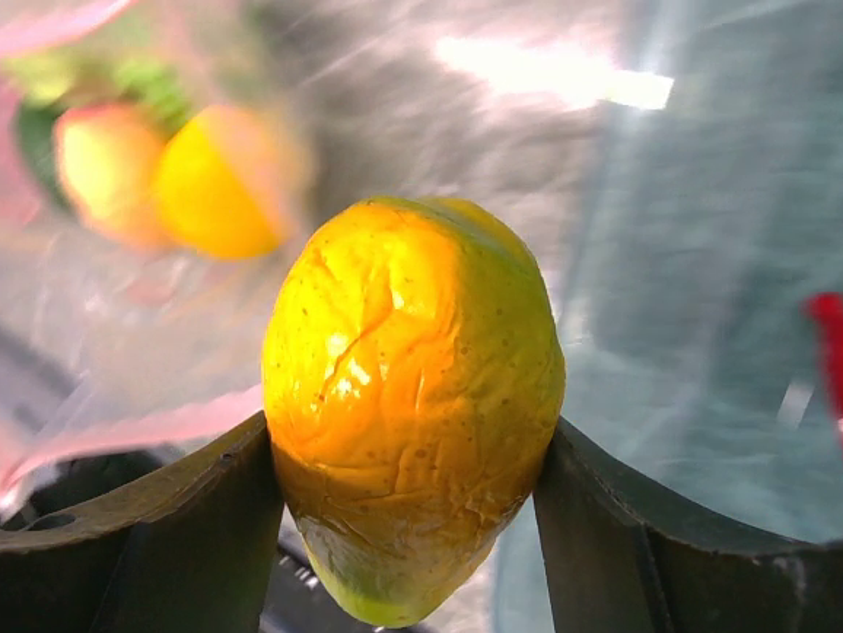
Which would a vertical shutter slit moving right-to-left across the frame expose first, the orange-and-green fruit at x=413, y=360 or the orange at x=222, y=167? the orange-and-green fruit
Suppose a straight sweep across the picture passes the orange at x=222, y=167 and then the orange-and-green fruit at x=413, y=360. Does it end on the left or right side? right
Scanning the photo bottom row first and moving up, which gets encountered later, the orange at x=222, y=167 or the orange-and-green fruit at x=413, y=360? the orange
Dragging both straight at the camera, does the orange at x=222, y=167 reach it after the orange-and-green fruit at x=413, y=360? yes
